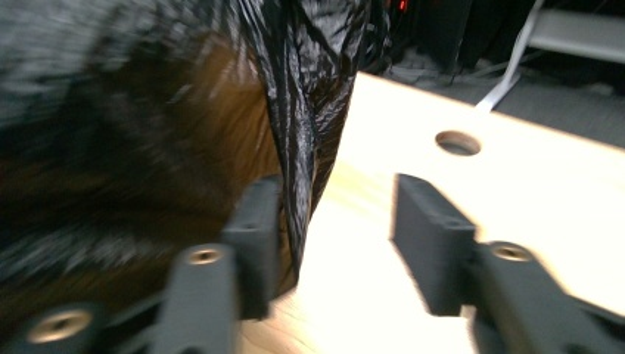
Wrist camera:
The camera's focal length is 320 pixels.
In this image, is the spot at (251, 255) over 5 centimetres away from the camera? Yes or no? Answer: Yes
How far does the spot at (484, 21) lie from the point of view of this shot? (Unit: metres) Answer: Looks like 1.678 metres.
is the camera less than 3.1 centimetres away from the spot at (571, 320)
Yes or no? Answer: No
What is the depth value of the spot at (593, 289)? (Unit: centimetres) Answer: The spot at (593, 289) sits about 22.4 centimetres away.
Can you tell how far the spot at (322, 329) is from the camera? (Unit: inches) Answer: The spot at (322, 329) sits about 8.3 inches away.
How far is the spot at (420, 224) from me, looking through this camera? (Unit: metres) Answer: Looks like 0.080 metres.
